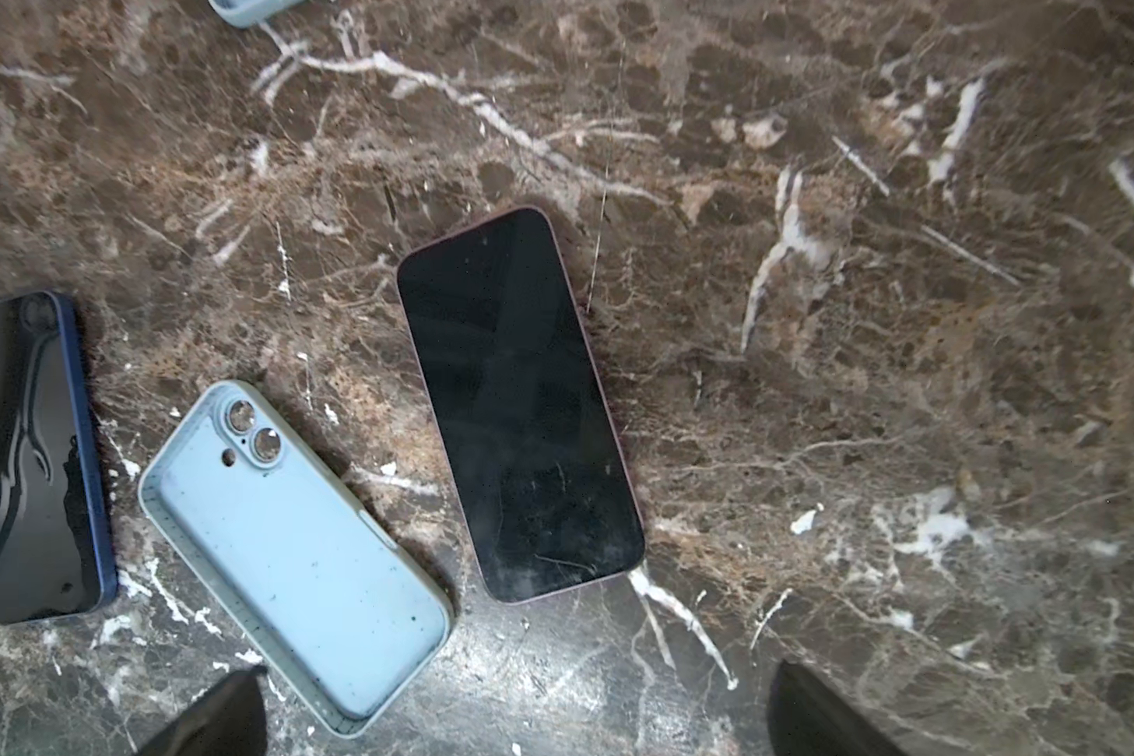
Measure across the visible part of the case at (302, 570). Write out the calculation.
True size: about 15.3 cm
Edge pixels: (173, 431), (406, 682)
Size in the image = sqrt((406 - 173)^2 + (682 - 431)^2) = 342 px
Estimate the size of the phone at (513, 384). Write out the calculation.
True size: about 14.6 cm
Edge pixels: (467, 228), (573, 586)
Size in the image = sqrt((573 - 467)^2 + (586 - 228)^2) = 373 px
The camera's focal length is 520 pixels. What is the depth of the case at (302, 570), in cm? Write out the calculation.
Depth = focal length * true size / size in the image = 520 * 15.3 / 342 = 23.3 cm
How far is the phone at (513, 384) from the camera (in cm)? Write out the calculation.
Depth = focal length * true size / size in the image = 520 * 14.6 / 373 = 20.4 cm
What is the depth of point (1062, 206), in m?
0.193
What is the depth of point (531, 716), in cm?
22.2
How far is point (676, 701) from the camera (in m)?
0.213
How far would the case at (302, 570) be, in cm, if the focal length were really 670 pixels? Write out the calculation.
Depth = focal length * true size / size in the image = 670 * 15.3 / 342 = 30.0 cm
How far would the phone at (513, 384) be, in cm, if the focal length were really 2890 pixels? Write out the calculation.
Depth = focal length * true size / size in the image = 2890 * 14.6 / 373 = 113.1 cm
